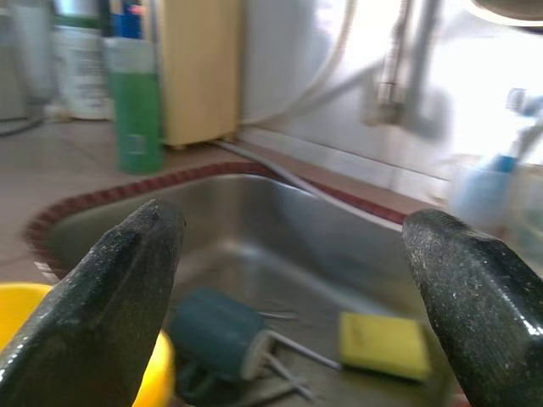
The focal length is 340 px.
(1) In 'from the camera, the yellow sponge is on the ___ of the teal cup', which option is correct, right or left?
Solution: right
(2) Would sliding the yellow sponge a little rightward in the image bring it nearer to the teal cup?
Solution: no
